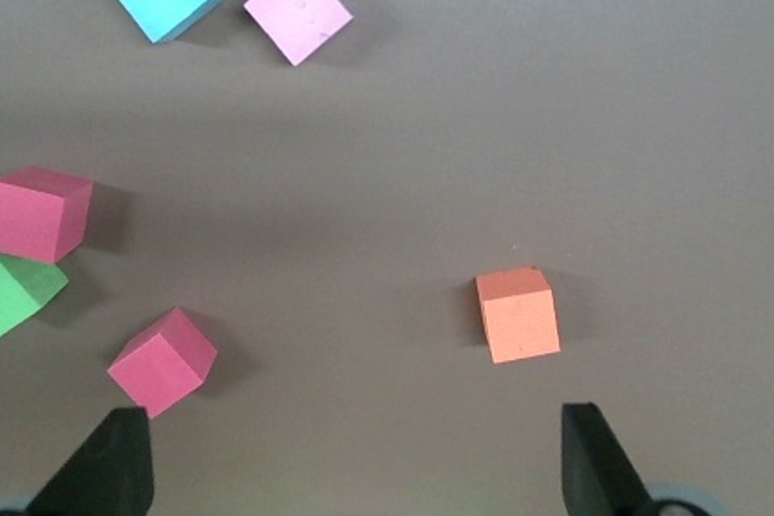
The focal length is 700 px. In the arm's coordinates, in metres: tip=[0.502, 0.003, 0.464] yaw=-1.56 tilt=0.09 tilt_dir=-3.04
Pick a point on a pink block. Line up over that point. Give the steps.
Pink block: pixel (297, 9)
Spot straight below the gripper: (382, 120)
Error right in the picture ≈ -0.064 m
Error up in the picture ≈ 0.096 m
Picture right, in the arm's axes = (cos(yaw), sin(yaw)) = (cos(-1.56), sin(-1.56)) = (0.011, -1.000)
Picture up, in the arm's axes = (-sin(yaw), cos(yaw)) = (1.000, 0.011)
Move = error right × picture right + error up × picture up = -0.064 × (0.011, -1.000) + 0.096 × (1.000, 0.011) = (0.095, 0.065) m
Goal = tip + move = (0.502, 0.003) + (0.095, 0.065) = (0.597, 0.068) m
Length of the move = √(0.095² + 0.065²) = 0.115 m
Lined up to begin with (within 0.02 m)? 0.115 ≥ 0.02, so no
